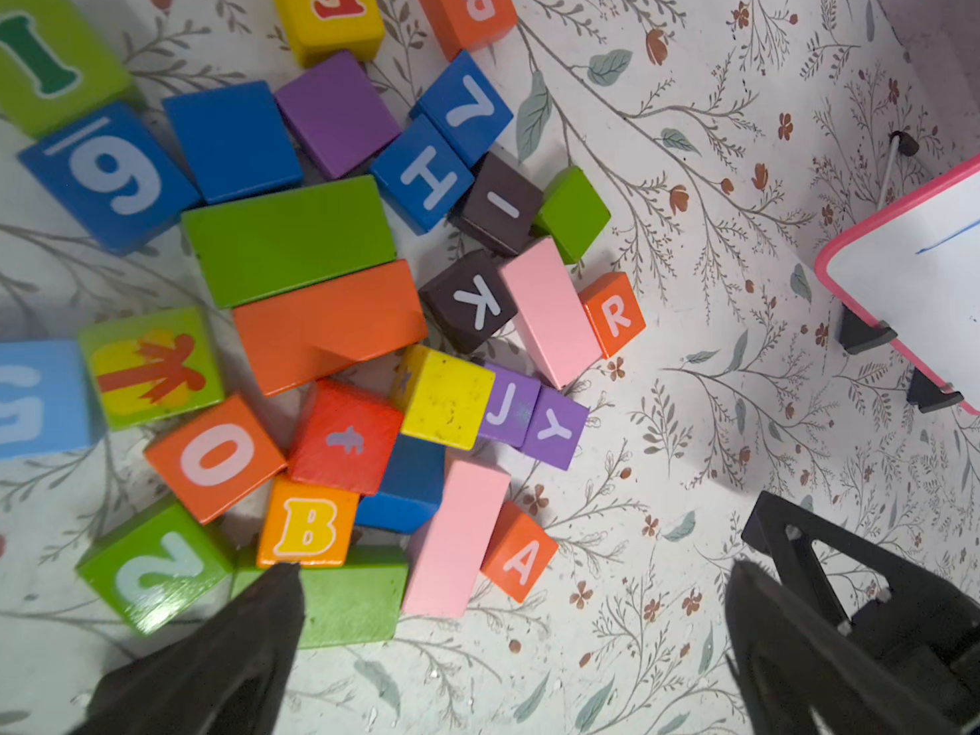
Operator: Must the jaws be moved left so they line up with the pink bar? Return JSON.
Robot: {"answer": true}
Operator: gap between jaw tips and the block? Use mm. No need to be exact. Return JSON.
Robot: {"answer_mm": 114}
